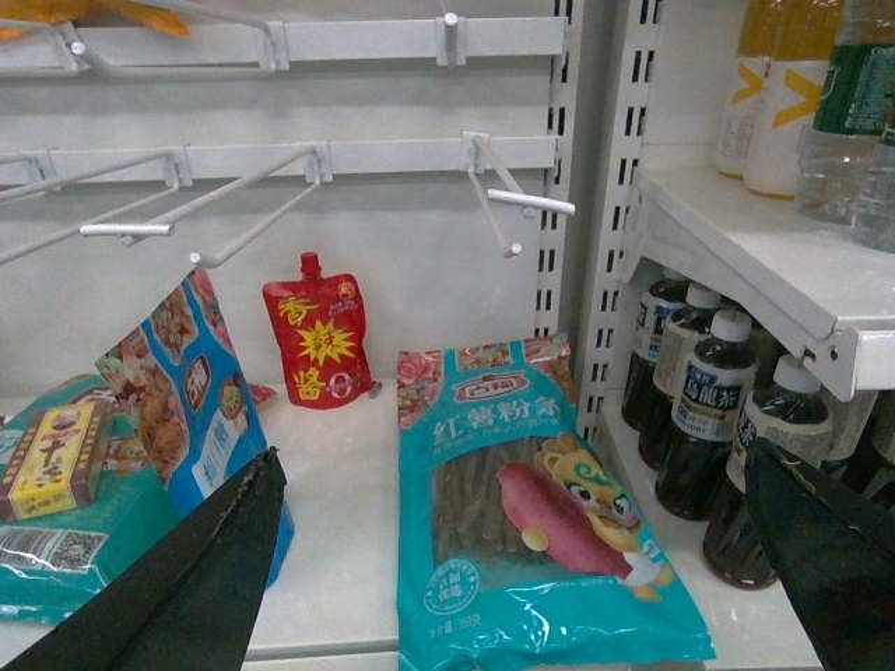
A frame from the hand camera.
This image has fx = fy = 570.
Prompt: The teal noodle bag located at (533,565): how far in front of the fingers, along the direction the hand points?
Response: 18.4 centimeters

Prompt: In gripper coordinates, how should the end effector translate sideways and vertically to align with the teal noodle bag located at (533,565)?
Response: right by 4.5 centimeters, then down by 26.1 centimeters

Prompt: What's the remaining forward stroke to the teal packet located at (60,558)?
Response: 18.5 centimeters

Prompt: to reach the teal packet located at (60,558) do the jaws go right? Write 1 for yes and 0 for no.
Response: 0

